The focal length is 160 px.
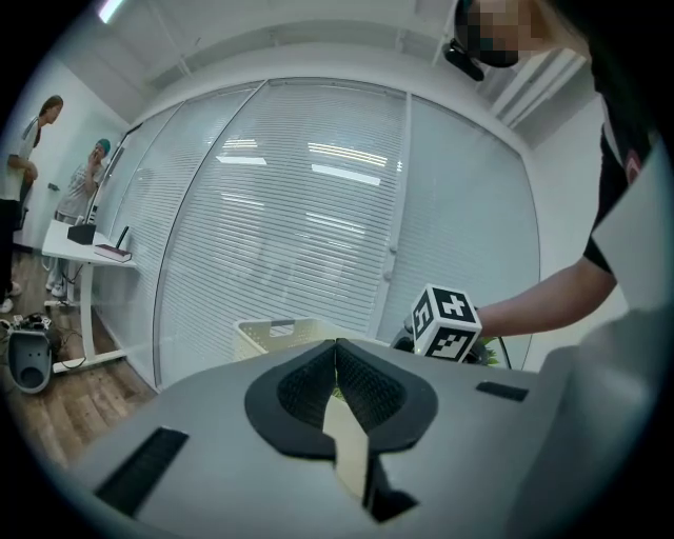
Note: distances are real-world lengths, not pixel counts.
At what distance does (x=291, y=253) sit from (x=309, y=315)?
0.806 feet

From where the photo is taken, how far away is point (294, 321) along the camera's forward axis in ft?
1.15

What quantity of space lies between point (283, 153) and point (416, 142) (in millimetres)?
702

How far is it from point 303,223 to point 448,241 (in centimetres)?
62.2

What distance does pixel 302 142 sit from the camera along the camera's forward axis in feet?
2.19

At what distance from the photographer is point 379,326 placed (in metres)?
0.56

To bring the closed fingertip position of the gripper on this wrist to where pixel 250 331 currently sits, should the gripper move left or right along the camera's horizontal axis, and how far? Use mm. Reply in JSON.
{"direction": "left", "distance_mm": 161}

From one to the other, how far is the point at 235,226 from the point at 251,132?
0.60 meters

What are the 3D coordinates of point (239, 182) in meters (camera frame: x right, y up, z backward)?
(-0.460, 0.400, -0.637)

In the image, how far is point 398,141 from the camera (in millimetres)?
673

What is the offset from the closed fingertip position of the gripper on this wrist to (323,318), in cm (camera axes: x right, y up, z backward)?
(-5.4, -13.9, -45.7)

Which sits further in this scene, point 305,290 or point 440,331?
point 305,290

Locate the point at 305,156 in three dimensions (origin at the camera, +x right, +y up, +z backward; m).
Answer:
(-0.143, 0.520, -0.654)

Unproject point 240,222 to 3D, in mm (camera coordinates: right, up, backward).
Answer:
(-413, 190, -613)

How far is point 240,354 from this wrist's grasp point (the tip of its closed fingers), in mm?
196

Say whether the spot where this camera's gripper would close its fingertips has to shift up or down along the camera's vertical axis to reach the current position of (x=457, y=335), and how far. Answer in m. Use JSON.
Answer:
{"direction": "down", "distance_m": 0.024}

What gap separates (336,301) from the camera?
57.5 centimetres

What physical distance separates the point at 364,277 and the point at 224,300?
580 millimetres

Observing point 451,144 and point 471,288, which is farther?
point 451,144

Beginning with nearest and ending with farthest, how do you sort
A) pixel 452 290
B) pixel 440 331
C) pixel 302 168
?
1. pixel 440 331
2. pixel 452 290
3. pixel 302 168

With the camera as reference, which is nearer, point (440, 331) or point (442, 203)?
point (440, 331)

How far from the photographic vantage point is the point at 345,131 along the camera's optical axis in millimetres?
679

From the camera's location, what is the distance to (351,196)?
627 millimetres

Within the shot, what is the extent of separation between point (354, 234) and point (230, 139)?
931mm

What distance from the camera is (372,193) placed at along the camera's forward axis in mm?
630

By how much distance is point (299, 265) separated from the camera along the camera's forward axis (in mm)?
591

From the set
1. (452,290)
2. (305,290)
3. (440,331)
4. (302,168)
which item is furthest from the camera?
(302,168)
